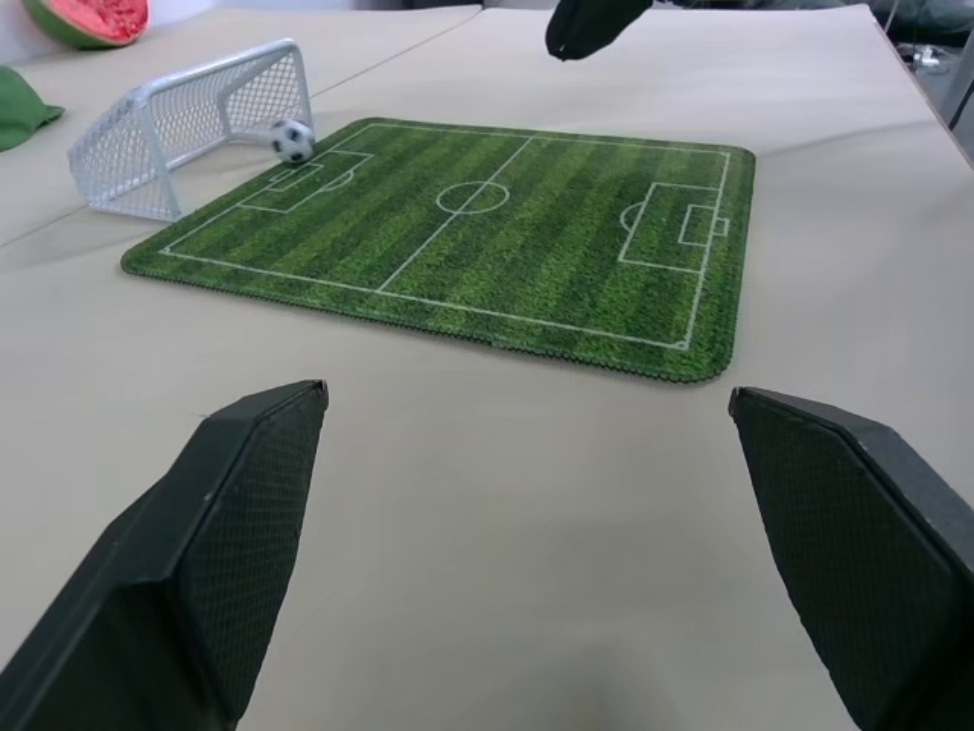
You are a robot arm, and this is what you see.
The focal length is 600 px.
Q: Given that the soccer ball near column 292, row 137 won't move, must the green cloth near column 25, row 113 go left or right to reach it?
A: right
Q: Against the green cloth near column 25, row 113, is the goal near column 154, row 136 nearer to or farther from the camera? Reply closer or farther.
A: closer
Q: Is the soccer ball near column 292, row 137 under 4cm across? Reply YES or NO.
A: YES
